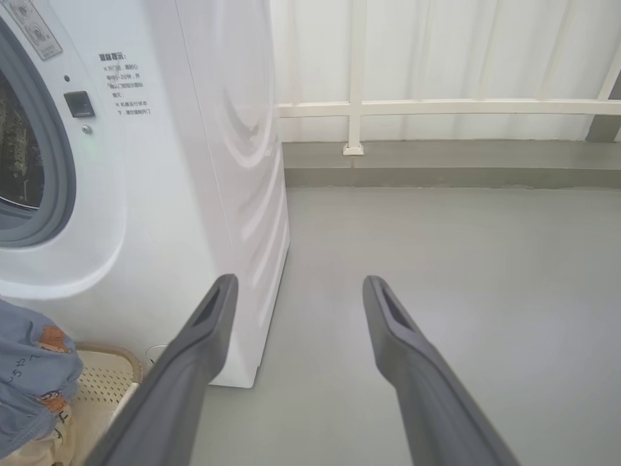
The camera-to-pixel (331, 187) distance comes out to 115.6 centimeters.
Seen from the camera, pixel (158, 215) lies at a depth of 31.7 centimeters.
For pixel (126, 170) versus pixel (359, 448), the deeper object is pixel (359, 448).
